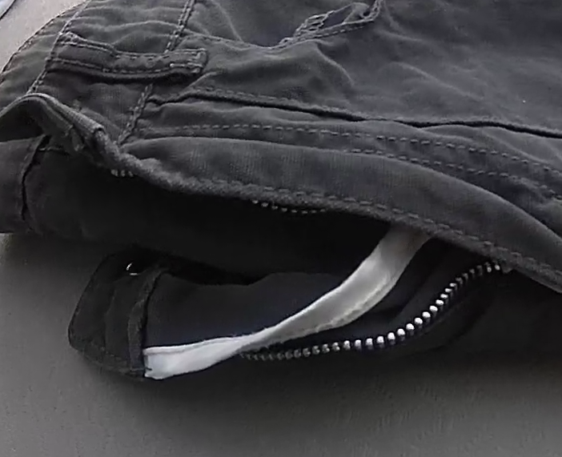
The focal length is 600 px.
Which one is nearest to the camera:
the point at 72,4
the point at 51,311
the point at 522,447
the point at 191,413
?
the point at 522,447

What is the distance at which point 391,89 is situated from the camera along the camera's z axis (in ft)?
0.617

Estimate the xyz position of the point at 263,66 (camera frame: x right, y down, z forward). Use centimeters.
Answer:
(-0.7, -4.9, 17.7)

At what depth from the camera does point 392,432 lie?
15.0 centimetres

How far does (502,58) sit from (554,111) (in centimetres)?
4.3

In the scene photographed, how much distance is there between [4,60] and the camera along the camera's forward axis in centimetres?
29.8

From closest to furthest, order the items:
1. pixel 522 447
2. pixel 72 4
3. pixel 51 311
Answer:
pixel 522 447 → pixel 51 311 → pixel 72 4

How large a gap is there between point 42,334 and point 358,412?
0.358 feet

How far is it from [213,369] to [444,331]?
0.069 meters

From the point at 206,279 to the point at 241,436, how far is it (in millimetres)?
44

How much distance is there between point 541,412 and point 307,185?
8.7cm

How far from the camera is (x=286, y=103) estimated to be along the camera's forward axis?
17.0cm

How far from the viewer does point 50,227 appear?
0.173 m

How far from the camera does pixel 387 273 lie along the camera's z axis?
137mm

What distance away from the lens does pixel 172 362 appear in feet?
0.482

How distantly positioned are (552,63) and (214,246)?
14.1cm

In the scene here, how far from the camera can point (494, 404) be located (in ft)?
0.488

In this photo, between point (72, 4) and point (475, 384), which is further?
point (72, 4)

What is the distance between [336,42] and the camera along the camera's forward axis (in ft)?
0.642

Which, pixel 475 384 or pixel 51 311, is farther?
pixel 51 311

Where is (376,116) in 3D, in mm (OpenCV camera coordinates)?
(27, -33, 171)

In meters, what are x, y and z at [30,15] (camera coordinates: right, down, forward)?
(-0.154, -0.129, 0.322)
